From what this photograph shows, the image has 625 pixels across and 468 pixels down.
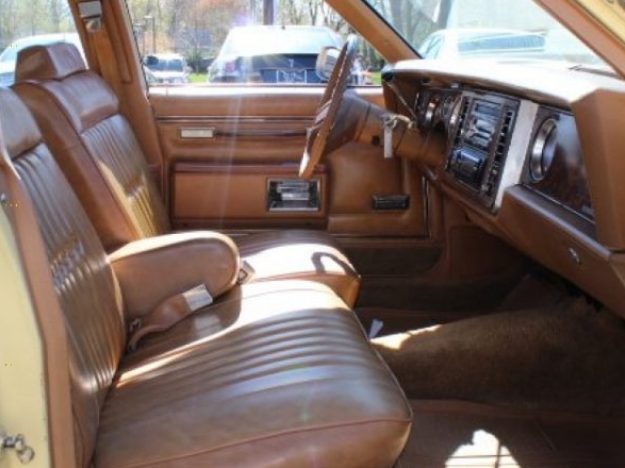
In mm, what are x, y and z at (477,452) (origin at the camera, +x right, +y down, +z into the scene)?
(433, 573, 2096)

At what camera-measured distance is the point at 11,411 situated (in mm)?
1168

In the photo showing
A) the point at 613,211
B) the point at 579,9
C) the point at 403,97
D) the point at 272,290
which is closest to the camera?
the point at 579,9

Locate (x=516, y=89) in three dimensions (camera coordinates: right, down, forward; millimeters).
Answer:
(539, -380, 2084)

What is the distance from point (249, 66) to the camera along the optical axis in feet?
10.8

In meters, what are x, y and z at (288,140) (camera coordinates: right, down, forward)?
(-0.10, -0.39, 3.29)

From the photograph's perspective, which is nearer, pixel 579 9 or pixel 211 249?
pixel 579 9

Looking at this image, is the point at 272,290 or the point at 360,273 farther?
the point at 360,273

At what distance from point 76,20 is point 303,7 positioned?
3.02 ft

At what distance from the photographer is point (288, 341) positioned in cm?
171

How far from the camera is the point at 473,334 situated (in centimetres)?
246

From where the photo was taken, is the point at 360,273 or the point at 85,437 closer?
the point at 85,437

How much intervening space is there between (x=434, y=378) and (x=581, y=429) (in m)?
0.43

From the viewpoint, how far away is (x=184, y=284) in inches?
85.8

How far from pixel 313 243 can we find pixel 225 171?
2.47 ft

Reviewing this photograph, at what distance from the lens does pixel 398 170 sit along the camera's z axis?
3.27 metres

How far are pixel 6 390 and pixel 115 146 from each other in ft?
5.13

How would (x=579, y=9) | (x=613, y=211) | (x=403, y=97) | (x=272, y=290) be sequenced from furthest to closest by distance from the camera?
(x=403, y=97) > (x=272, y=290) > (x=613, y=211) > (x=579, y=9)

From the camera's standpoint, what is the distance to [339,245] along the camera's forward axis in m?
3.18

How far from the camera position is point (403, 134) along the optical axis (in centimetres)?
273

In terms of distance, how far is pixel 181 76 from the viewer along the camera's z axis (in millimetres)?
3313

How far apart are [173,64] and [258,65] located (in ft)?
1.18

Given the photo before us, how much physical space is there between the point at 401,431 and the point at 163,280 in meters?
0.97
